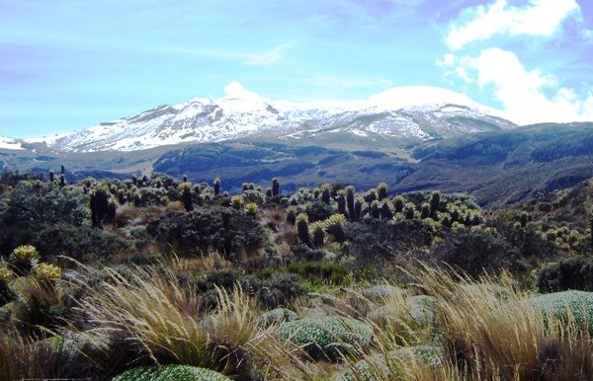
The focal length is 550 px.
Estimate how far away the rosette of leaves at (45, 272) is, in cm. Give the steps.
Opposite edges: (32, 269), (61, 273)
Real span ≈ 36.2 cm
Apparent span = √((61 − 32)² + (273 − 269)²) = 29 px
Distance from the camera = focal length × real span / apparent span = 550 × 36.2 / 29 = 686.6 cm
